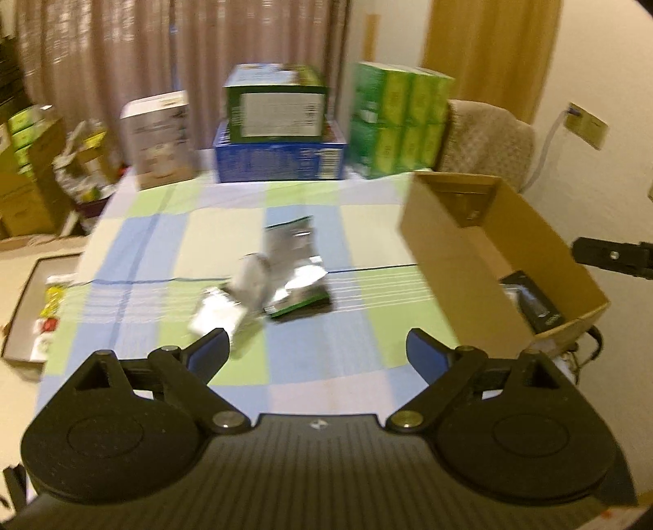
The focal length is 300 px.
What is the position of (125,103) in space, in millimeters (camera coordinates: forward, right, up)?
(1226, -1028, 827)

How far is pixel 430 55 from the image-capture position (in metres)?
0.643

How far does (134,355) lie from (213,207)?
12.85 inches

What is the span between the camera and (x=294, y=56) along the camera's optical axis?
4.175 ft

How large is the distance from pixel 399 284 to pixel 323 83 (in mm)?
409

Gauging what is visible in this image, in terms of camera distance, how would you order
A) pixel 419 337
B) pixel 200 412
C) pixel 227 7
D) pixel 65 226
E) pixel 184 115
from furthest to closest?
pixel 227 7
pixel 65 226
pixel 184 115
pixel 419 337
pixel 200 412

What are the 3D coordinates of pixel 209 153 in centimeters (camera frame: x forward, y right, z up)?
(73.0, -28.5, 27.7)

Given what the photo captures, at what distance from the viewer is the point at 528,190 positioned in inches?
35.68

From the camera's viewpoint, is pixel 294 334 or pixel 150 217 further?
pixel 150 217

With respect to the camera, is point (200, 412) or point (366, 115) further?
point (366, 115)

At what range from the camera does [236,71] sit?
1.902 ft

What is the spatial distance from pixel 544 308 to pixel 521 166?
72.6 cm

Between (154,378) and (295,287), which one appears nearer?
(154,378)

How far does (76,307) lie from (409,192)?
1.929ft

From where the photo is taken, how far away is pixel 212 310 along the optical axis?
0.362 metres

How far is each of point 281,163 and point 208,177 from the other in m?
0.173

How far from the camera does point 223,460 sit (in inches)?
1.83

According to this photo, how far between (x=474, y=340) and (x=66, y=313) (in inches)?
23.79

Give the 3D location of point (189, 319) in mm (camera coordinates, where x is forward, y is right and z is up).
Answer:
(389, -178, -84)

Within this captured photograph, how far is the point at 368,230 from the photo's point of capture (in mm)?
561

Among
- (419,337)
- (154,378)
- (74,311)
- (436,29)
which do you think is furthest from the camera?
(436,29)

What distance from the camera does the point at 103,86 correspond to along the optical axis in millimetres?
1112

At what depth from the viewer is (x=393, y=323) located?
0.417m
